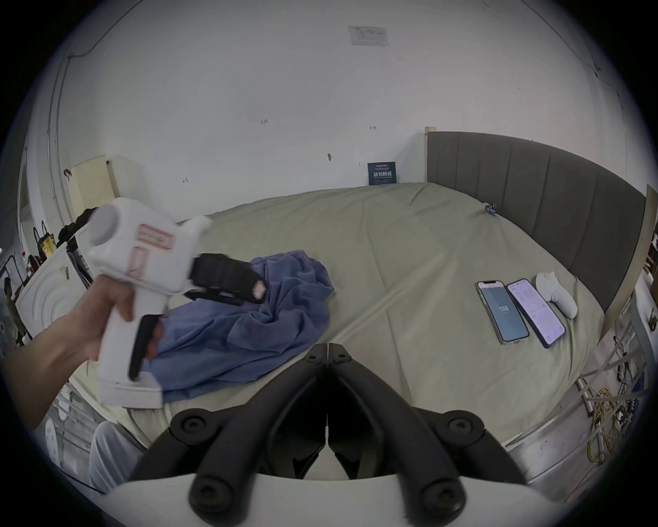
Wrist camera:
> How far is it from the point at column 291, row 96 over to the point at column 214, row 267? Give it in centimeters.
114.5 centimeters
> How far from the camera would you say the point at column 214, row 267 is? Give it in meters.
0.175 meters
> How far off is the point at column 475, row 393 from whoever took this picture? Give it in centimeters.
17.1 centimeters
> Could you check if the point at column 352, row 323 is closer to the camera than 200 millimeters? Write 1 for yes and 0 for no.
0
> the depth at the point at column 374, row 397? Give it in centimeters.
6.0 centimeters
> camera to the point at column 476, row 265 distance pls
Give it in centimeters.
35.8 centimeters
